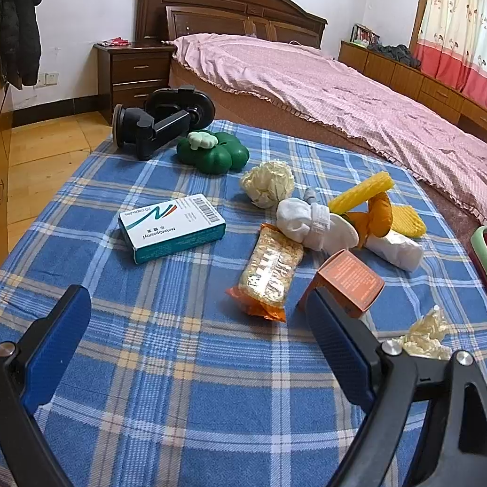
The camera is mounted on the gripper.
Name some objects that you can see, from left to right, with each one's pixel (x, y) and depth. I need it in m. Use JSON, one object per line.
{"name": "brown wooden nightstand", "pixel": [128, 75], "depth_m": 1.607}
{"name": "black phone holder", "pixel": [168, 114], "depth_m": 0.433}
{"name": "green broccoli toy", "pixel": [218, 153], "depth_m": 0.358}
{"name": "packaged snack bar", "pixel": [263, 287], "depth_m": 0.208}
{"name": "crumpled paper ball", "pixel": [269, 183], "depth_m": 0.294}
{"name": "white sock bundle", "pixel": [312, 225], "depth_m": 0.251}
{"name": "orange cardboard box", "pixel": [354, 286], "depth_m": 0.186}
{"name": "black jacket", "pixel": [401, 53], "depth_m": 2.309}
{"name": "crumpled paper ball", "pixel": [423, 338], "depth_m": 0.156}

